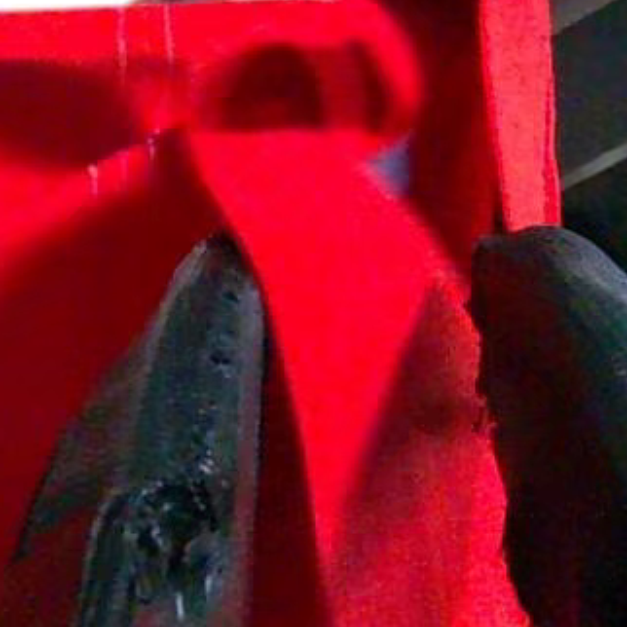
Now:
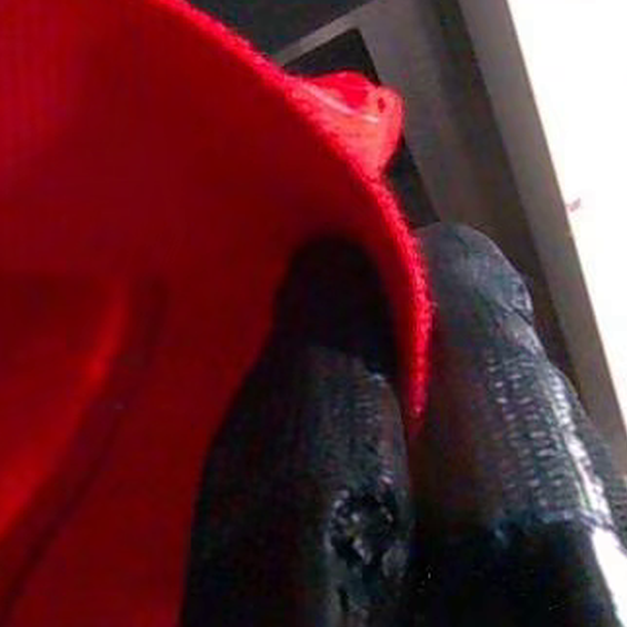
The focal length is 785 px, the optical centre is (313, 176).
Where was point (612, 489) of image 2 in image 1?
on the gripper
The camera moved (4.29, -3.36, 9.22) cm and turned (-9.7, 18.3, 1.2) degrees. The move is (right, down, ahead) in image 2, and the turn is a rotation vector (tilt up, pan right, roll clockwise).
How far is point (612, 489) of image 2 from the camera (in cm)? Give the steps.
Same point in image 1: it moves with the camera, so can't triangulate
Depth ≈ 5.9 cm
